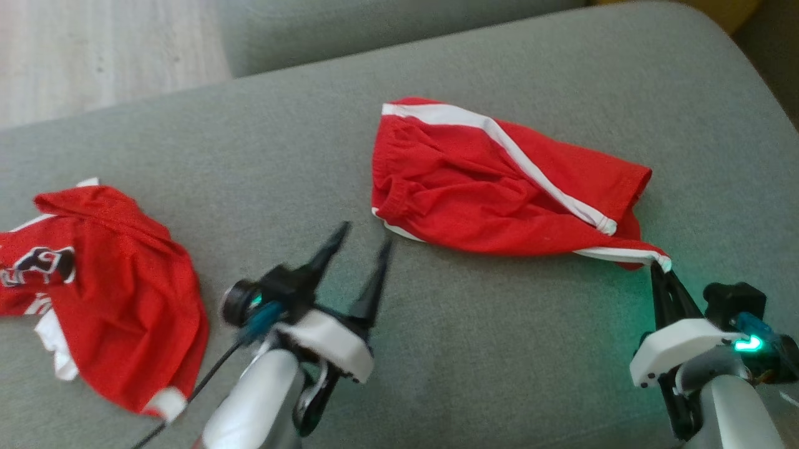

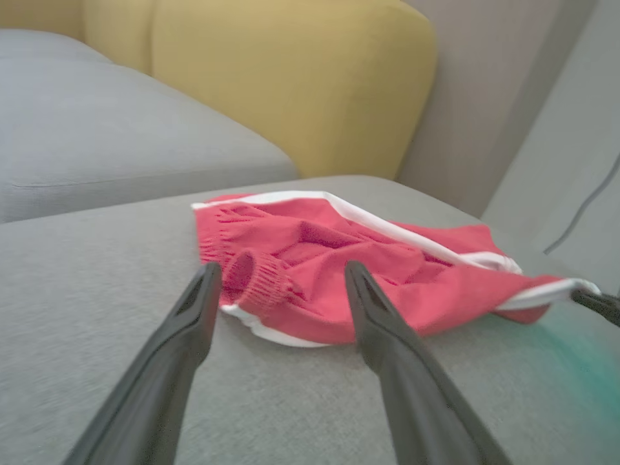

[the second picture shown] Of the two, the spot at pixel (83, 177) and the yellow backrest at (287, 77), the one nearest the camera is the spot at pixel (83, 177).
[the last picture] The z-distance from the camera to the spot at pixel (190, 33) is 105.1 centimetres.
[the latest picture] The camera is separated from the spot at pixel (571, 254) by 91.0 centimetres.
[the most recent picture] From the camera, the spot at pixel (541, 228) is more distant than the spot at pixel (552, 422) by 74.6 centimetres.
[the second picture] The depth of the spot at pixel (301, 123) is 74.8 centimetres.
